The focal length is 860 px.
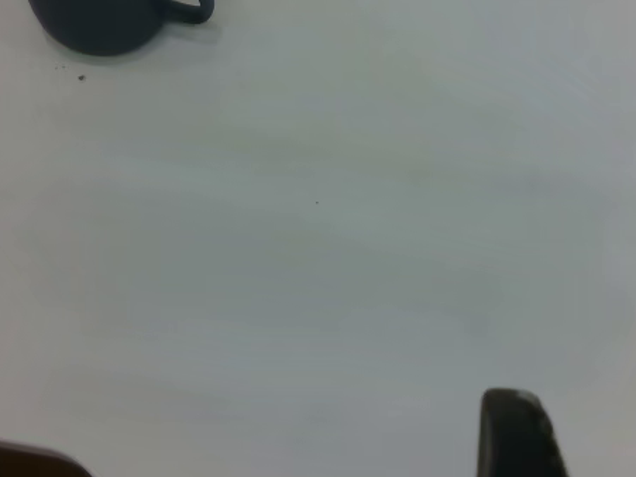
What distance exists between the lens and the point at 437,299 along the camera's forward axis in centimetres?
49.7

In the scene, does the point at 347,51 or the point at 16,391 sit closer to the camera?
the point at 16,391

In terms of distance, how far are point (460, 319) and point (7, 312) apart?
260mm

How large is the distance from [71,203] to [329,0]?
22.8 cm

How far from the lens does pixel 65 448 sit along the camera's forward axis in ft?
1.527

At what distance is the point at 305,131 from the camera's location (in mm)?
554

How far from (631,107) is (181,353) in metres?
0.324

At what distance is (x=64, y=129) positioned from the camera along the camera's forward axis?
1.837 feet

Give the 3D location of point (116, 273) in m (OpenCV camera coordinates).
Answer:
(-0.119, 0.020, 0.512)

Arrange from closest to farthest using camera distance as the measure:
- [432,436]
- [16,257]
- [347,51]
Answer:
[432,436]
[16,257]
[347,51]

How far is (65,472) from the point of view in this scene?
556 mm

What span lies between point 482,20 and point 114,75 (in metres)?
0.255

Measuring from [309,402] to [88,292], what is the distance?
14.6 cm

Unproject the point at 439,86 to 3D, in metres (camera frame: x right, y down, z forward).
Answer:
(0.081, -0.101, 0.567)

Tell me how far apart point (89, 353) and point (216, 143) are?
0.154 meters

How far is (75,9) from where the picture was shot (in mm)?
534

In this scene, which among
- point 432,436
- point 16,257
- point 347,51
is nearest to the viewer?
point 432,436

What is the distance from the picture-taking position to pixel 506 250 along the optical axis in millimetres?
510

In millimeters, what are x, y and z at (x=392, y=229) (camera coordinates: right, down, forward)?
(45, -6, 519)

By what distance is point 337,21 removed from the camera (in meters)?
0.595

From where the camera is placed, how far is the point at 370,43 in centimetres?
58.6

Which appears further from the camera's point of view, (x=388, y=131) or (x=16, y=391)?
(x=388, y=131)
